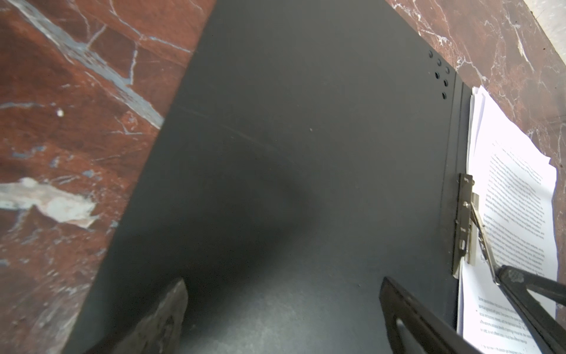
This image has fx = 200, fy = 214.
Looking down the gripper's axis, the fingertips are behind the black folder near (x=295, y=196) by 47 mm.
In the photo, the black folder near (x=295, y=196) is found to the right of the gripper.
